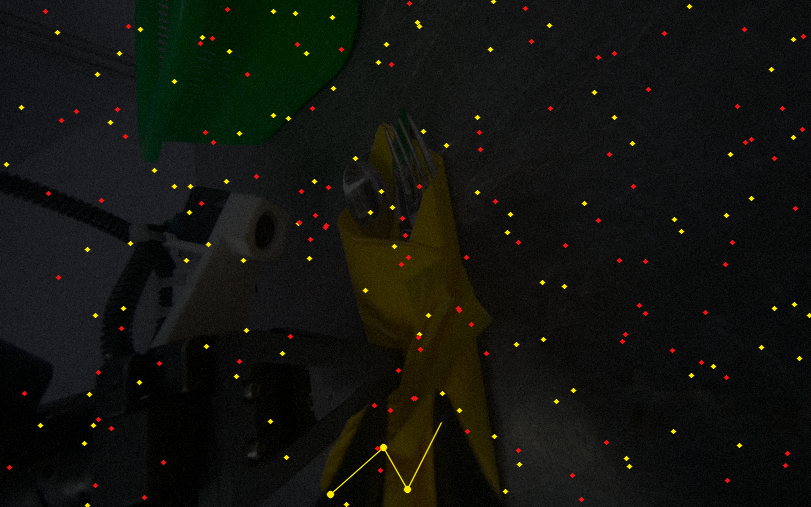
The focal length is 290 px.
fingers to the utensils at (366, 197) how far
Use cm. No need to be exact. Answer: 10
